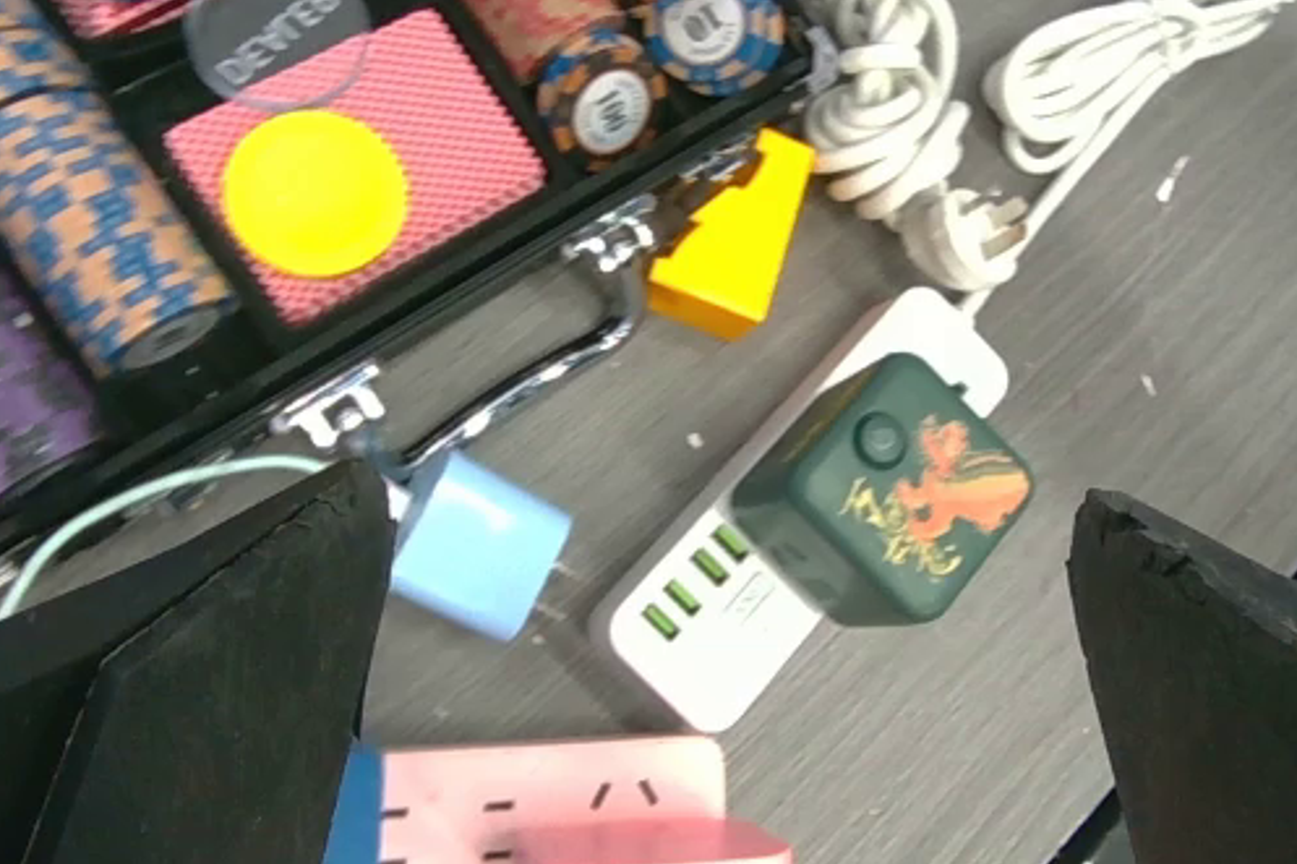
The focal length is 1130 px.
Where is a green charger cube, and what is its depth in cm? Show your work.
Position in the image: (875, 505)
Opposite edges: (799, 417), (970, 575)
Apparent span = sqrt((970 - 799)^2 + (575 - 417)^2) = 233 px
Physical span ≈ 6.1 cm
Depth = focal length * physical span / apparent span = 1130 * 6.1 / 233 = 29.6 cm
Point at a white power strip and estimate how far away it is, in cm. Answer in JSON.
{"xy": [705, 622], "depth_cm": 33.4}
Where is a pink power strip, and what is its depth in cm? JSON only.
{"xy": [575, 836], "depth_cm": 29.2}
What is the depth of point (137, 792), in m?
0.09
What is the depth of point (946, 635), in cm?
39.2
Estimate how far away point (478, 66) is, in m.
0.35
